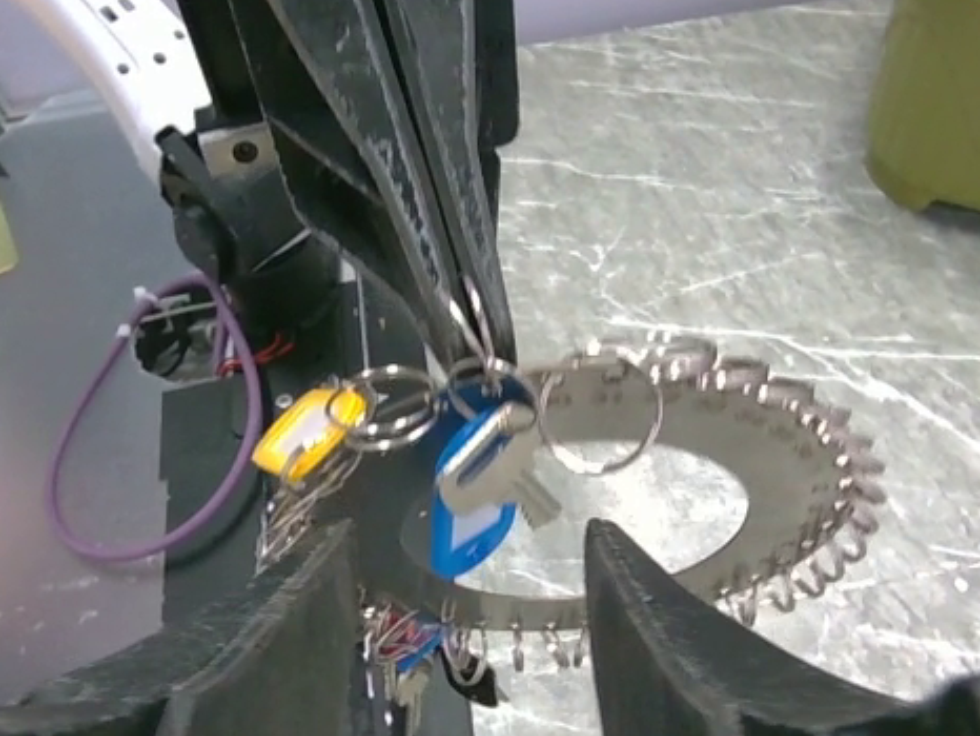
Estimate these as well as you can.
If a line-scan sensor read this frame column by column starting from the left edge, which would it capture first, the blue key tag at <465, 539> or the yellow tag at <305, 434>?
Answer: the yellow tag
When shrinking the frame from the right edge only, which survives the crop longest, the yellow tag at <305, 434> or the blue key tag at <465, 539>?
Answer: the yellow tag
